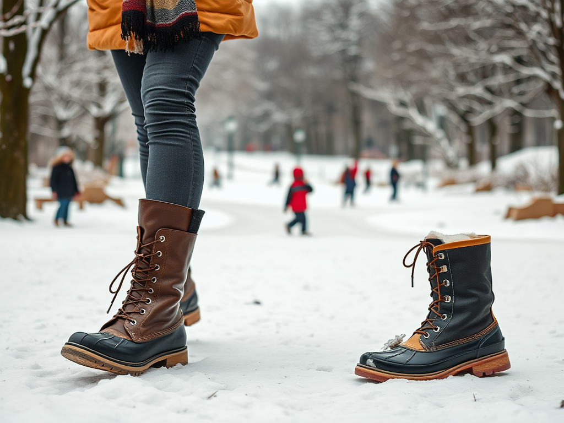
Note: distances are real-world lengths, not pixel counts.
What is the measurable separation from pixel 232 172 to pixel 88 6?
30115 mm

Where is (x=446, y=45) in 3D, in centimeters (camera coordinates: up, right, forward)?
(583, 581, 1950)

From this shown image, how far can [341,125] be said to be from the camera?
160ft

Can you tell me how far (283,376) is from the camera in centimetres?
189

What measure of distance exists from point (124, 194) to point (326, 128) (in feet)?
103

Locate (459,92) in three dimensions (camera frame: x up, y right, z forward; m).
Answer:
(4.24, 6.33, 19.80)

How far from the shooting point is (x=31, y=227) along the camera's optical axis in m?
9.19

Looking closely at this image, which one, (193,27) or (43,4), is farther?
(43,4)

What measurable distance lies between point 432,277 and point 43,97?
2623cm

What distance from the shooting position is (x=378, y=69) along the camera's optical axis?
3170 centimetres

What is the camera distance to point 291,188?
33.8 ft

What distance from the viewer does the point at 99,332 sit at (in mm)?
1788

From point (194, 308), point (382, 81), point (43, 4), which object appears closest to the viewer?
point (194, 308)

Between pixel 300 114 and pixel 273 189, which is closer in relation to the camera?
pixel 273 189

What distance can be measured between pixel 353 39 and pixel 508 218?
31233 millimetres

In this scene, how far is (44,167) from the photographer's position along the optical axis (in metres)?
36.6

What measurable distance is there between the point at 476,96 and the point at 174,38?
23418 mm

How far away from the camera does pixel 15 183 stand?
30.4ft

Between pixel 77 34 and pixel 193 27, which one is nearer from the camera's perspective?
pixel 193 27

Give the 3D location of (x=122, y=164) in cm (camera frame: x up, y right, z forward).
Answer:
(245, -840, 2919)

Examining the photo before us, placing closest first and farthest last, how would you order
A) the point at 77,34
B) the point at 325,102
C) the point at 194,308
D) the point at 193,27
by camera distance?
the point at 193,27 < the point at 194,308 < the point at 77,34 < the point at 325,102

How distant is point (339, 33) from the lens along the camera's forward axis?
4059cm

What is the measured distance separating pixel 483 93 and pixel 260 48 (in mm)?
31968
